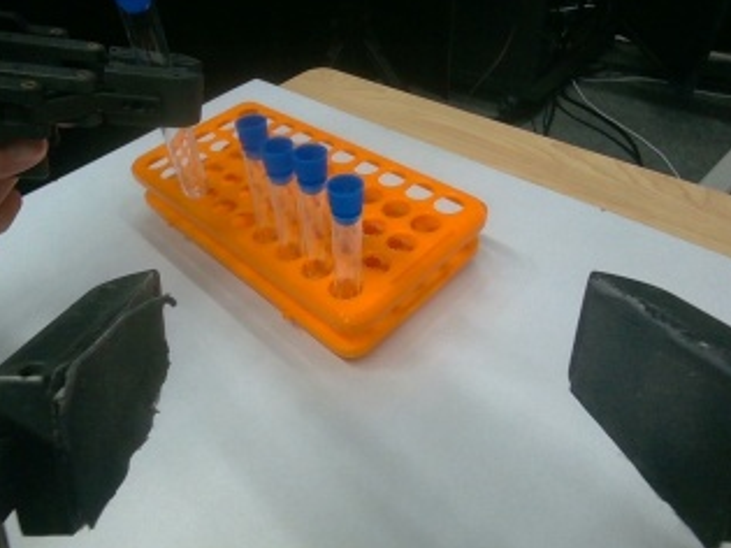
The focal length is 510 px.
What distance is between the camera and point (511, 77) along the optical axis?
1549 mm

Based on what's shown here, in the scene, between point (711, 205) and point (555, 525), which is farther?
point (711, 205)

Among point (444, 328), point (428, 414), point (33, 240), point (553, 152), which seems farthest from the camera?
point (553, 152)

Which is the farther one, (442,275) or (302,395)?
(442,275)

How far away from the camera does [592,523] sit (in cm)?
22.8

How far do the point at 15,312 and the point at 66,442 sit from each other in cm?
34.3

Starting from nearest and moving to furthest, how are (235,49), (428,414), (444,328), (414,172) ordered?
1. (428,414)
2. (444,328)
3. (414,172)
4. (235,49)

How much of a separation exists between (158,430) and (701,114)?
73.17 inches

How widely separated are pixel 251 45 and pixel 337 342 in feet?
4.078

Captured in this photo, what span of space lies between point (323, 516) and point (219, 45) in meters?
1.240

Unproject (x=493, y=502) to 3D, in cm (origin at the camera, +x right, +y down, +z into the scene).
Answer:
(5.7, 10.4, 23.5)

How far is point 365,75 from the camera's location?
1.557 m

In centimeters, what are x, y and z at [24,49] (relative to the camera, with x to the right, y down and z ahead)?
(-14.3, -9.4, 19.6)

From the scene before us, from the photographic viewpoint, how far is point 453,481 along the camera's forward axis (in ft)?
0.795

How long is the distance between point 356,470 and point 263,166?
0.529 ft

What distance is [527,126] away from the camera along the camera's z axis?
164.7cm

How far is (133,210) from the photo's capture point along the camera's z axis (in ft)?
1.337

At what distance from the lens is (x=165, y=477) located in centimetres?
24.7

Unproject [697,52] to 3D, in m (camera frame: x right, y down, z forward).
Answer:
(0.856, -0.576, 1.387)

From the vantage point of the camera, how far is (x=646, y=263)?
33.5cm

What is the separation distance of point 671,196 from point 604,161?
0.202 feet

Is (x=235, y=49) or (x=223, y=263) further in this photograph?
(x=235, y=49)

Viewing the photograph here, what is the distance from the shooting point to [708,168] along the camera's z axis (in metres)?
1.440
